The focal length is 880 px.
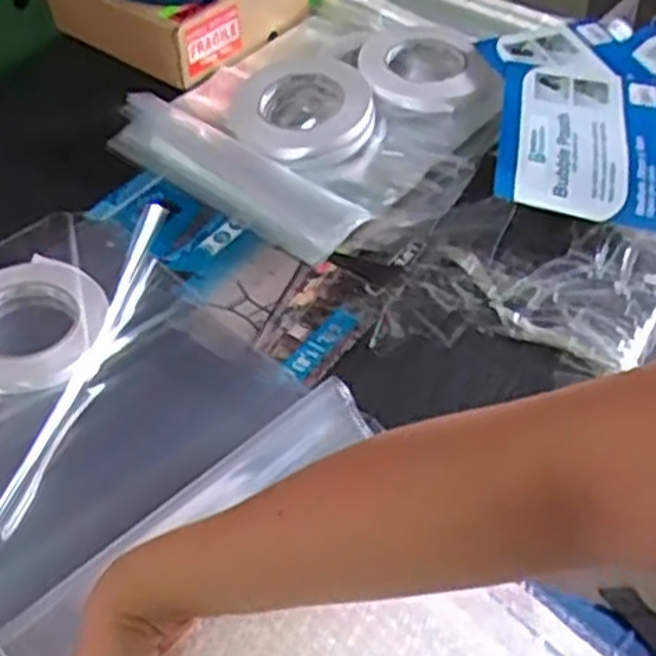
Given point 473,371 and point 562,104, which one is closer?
point 473,371

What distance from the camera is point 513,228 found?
0.733m

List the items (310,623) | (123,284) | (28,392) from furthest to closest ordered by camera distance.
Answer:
(123,284) > (28,392) > (310,623)

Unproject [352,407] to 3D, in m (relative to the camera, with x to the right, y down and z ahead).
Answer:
(0.016, 0.054, 0.602)

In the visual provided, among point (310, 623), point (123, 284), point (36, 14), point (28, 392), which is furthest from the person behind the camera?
point (36, 14)

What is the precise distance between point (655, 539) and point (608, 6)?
1.511 m

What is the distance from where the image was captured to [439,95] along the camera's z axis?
83.7 centimetres

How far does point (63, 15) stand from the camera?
3.048 ft

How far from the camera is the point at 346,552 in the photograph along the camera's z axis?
376mm

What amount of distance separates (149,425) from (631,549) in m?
0.386

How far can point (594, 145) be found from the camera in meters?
0.785

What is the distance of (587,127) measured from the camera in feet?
2.618

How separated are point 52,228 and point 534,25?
1.838 ft

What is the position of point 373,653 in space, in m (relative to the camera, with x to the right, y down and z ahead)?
(0.020, 0.146, 0.405)

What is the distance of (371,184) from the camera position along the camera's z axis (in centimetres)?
79.9

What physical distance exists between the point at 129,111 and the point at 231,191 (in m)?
0.141

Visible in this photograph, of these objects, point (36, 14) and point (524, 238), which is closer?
point (524, 238)

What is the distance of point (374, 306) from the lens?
696 millimetres

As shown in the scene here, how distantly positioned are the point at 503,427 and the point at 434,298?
360mm

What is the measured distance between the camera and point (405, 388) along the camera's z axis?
656 mm

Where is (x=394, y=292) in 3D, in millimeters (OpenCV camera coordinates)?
(52, -28, 708)

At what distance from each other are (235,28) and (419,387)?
45.6cm

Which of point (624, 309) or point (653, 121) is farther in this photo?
point (653, 121)
